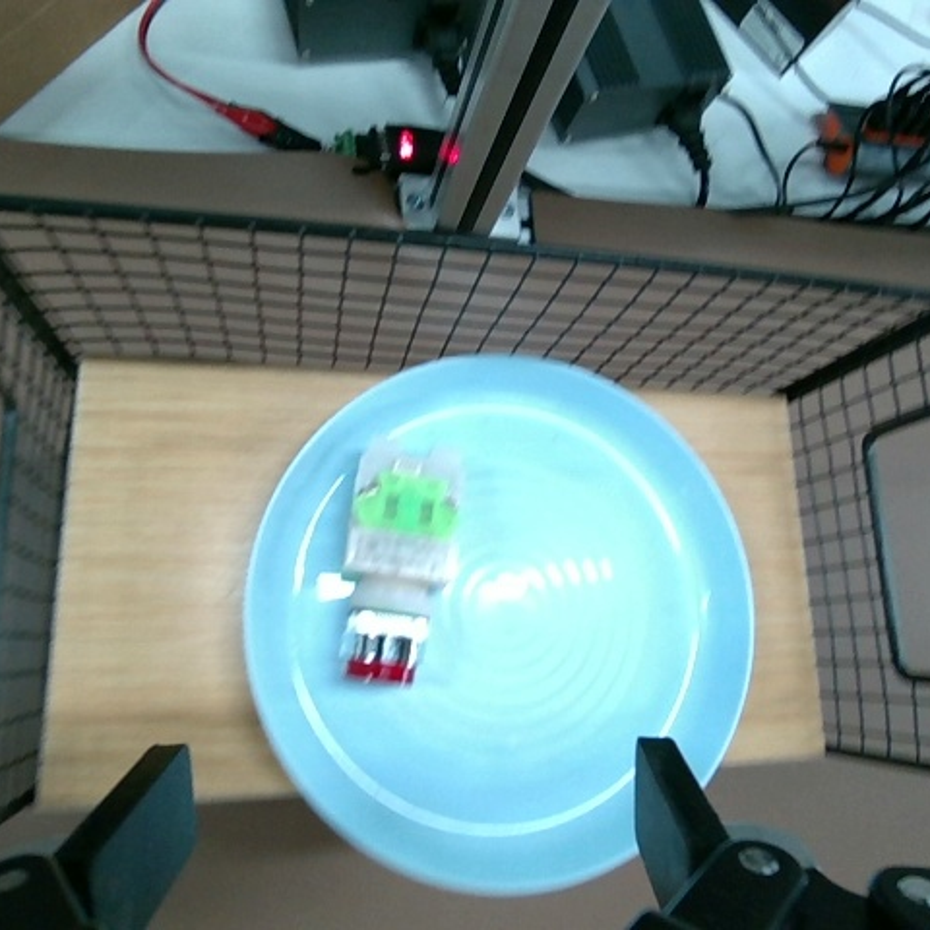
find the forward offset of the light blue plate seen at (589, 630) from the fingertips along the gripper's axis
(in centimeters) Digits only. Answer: 12.0
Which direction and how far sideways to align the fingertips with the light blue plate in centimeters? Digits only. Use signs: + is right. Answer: 5.7
